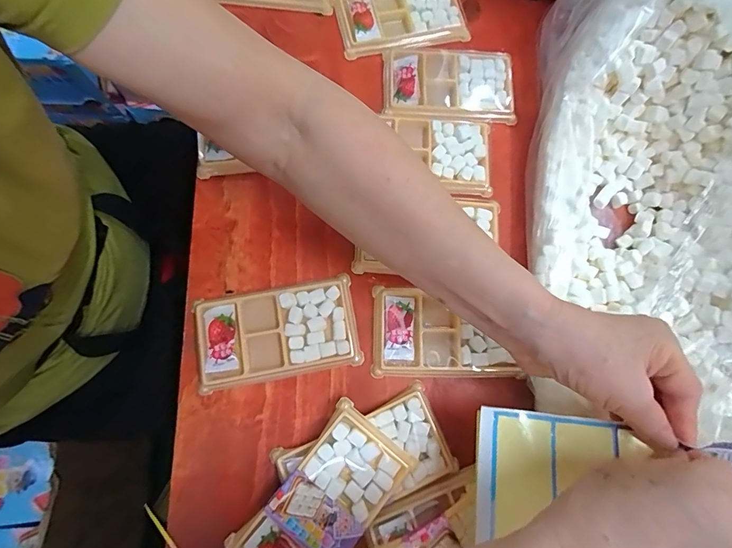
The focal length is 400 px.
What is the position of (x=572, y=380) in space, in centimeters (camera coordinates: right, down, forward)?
(12.6, 6.5, 23.9)

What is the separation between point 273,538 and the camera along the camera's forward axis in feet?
0.99

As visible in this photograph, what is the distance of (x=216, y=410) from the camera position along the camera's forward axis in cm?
34.3

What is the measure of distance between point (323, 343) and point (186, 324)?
0.12 meters

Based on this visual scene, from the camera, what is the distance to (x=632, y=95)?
35.1cm

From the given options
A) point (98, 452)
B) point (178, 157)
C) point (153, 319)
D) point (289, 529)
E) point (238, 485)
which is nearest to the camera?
point (289, 529)

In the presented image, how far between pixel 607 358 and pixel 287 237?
280mm

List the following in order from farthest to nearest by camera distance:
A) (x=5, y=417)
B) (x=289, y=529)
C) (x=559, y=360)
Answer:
(x=5, y=417), (x=289, y=529), (x=559, y=360)

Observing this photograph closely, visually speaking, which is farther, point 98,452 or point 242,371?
point 98,452

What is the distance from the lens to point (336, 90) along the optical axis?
0.27 metres

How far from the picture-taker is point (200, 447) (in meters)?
0.34

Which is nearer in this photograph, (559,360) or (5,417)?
(559,360)

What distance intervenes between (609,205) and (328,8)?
1.196 feet

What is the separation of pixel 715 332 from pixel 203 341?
16.12 inches

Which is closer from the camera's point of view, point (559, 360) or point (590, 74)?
point (559, 360)

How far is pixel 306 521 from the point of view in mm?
300

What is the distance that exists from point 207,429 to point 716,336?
1.359ft

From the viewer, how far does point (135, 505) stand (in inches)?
29.17

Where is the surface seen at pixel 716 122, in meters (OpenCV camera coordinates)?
(0.324, -0.140, 0.351)

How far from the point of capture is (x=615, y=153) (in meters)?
0.37

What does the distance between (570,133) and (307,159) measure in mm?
251

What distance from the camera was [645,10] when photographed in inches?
12.73

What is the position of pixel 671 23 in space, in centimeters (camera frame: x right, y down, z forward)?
(25.8, -21.1, 32.2)
